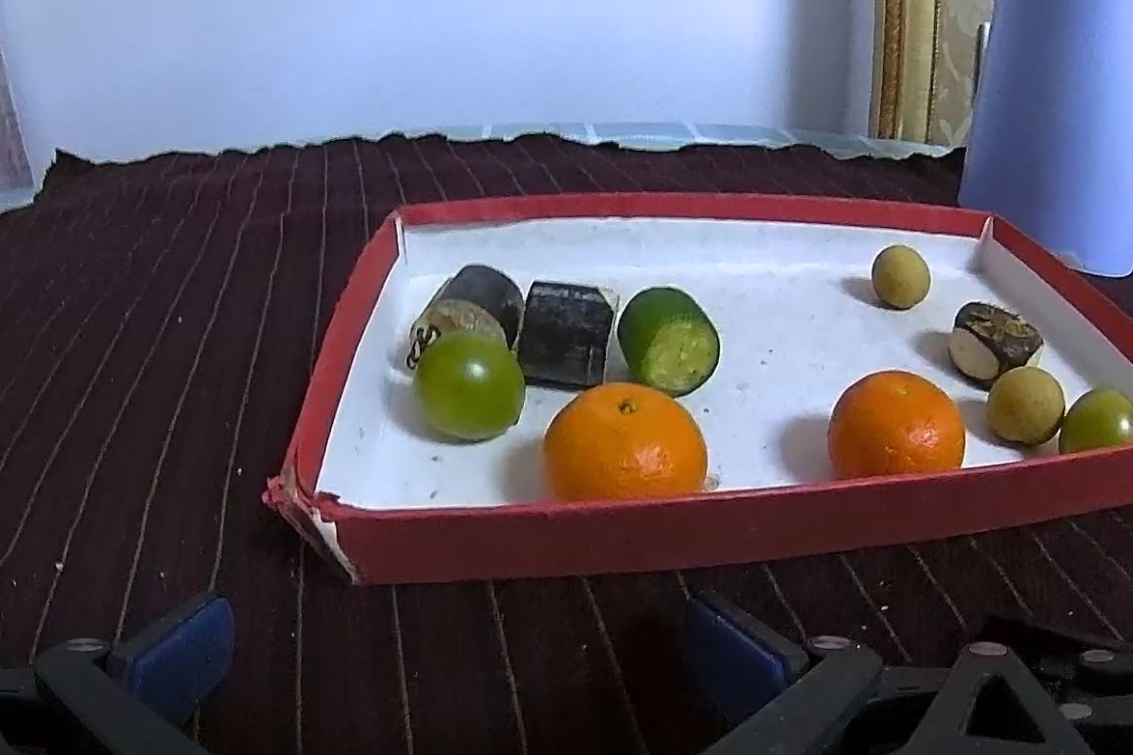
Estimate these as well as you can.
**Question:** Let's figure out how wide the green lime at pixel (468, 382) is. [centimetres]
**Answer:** Best guess: 3.4 cm.

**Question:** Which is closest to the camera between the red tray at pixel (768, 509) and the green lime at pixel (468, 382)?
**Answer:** That would be the red tray.

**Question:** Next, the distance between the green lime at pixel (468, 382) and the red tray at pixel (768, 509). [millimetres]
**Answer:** It comes to 95 mm.

